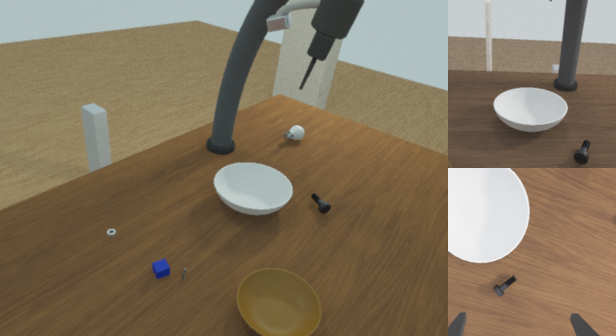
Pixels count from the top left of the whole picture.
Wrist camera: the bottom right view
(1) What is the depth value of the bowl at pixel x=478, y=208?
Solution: 38.0 cm
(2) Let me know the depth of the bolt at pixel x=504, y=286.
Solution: 41.1 cm
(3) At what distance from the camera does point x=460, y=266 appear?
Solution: 39.7 cm
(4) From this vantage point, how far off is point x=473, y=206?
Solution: 37.7 cm
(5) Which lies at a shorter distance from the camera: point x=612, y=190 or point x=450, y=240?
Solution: point x=450, y=240
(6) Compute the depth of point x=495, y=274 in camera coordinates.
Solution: 42.3 cm
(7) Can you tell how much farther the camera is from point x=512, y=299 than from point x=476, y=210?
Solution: 6.9 cm
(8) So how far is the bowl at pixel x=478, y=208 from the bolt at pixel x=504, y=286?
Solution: 18.5 cm
